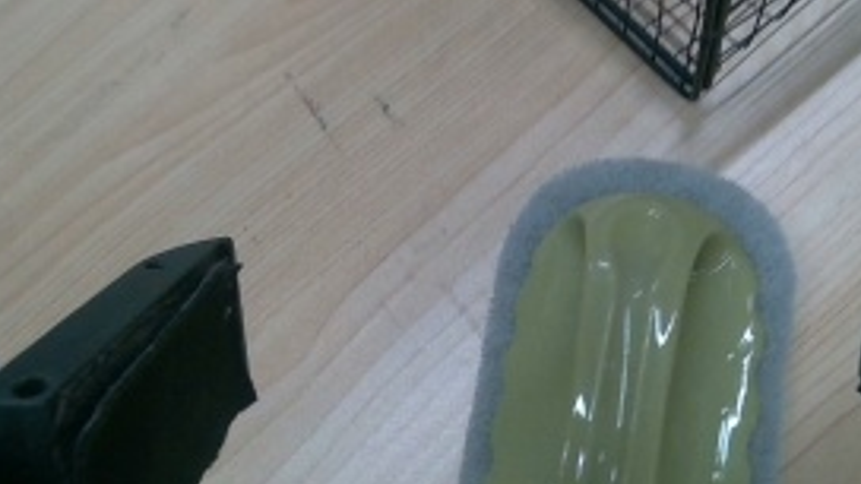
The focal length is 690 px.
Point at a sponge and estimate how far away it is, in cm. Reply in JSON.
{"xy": [618, 479], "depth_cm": 14.4}
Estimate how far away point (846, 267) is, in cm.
19.0
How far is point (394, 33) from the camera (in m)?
0.242
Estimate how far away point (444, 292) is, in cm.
21.4
